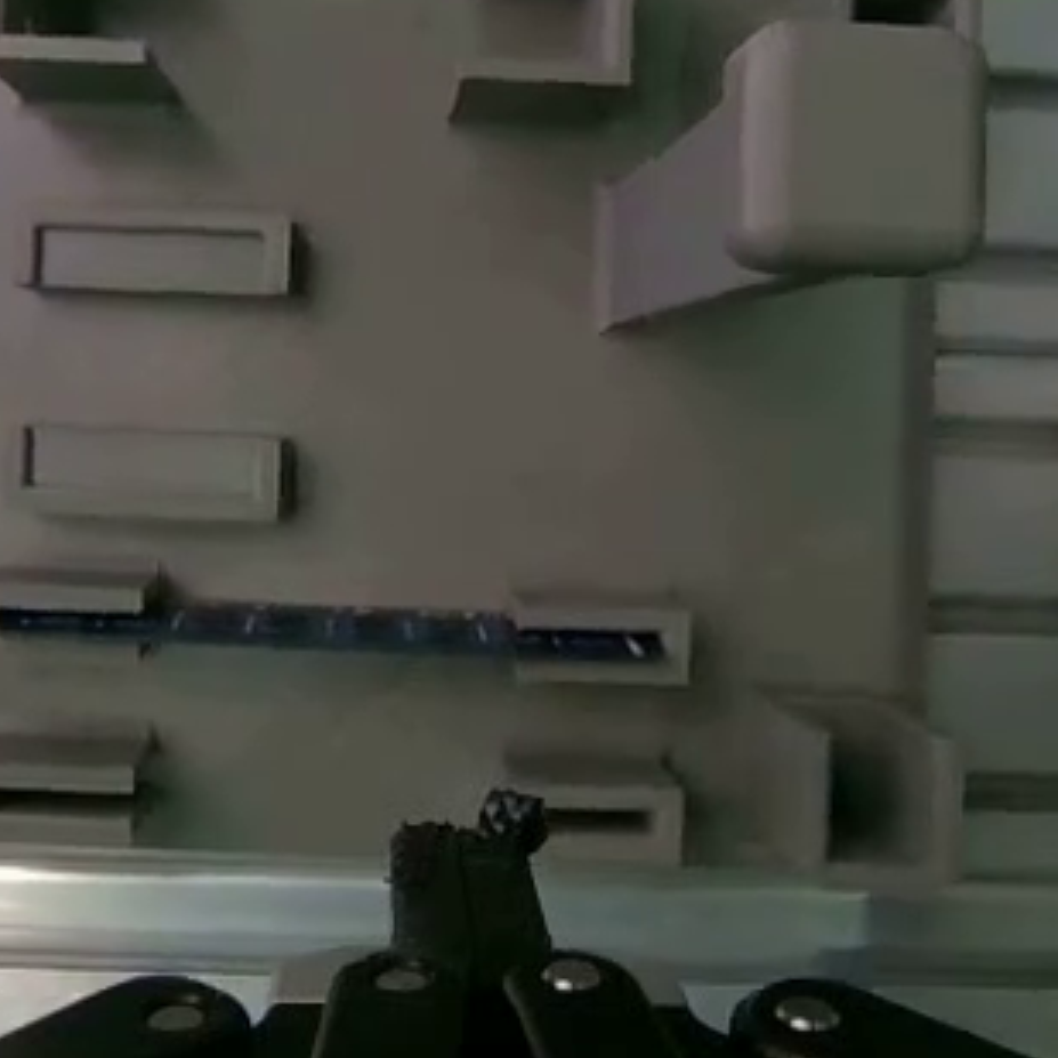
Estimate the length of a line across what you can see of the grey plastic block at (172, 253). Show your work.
Physical size ≈ 5.6 cm
Endpoints: (25, 250), (292, 257)
Size in pixels = √((292 − 25)² + (257 − 250)²) = 267 px
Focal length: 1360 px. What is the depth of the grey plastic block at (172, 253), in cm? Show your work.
Depth = focal length × physical size / size in pixels = 1360 × 5.6 / 267 = 28.5 cm
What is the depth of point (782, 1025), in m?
0.117
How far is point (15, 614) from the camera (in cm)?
27.4
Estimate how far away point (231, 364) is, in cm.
29.6
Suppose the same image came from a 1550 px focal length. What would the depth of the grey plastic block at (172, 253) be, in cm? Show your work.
Depth = focal length × physical size / size in pixels = 1550 × 5.6 / 267 = 32.5 cm
